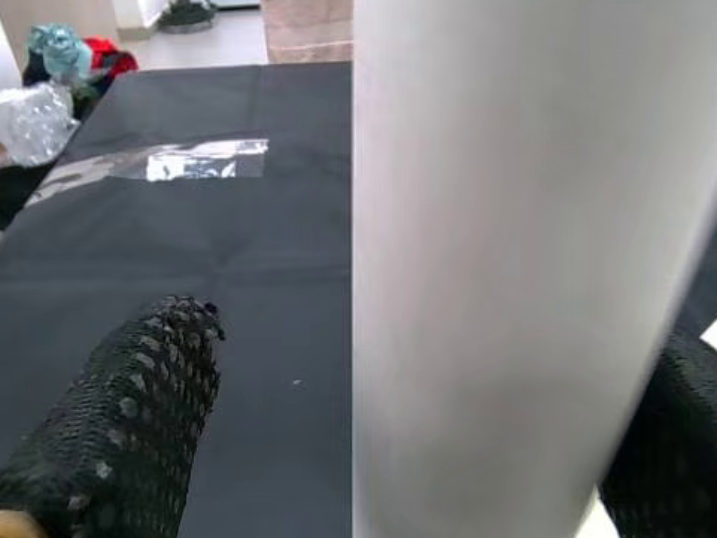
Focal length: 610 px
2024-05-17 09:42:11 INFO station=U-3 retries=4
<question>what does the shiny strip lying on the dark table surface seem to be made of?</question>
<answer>clear plastic, like tape</answer>
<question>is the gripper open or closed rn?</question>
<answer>It looks open, with the dark textured fingers set well apart.</answer>
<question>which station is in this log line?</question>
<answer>The station is U-3.</answer>
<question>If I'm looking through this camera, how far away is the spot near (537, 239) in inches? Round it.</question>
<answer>2 inches</answer>
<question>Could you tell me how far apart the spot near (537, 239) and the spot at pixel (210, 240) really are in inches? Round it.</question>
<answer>12 inches</answer>
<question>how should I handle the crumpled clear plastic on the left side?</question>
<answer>Pinch it lightly, since it looks thin and could slip or tear.</answer>
